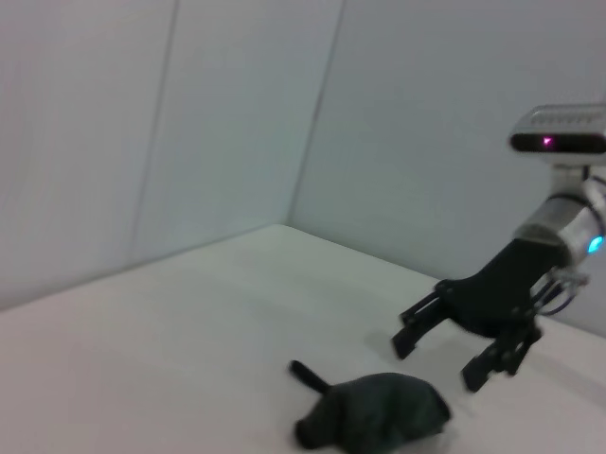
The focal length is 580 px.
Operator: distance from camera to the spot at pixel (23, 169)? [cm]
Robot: 45.9 centimeters
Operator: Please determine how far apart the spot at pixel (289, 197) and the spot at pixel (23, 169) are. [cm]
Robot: 52.8 centimeters
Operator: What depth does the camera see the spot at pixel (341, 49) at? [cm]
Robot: 87.8 centimeters
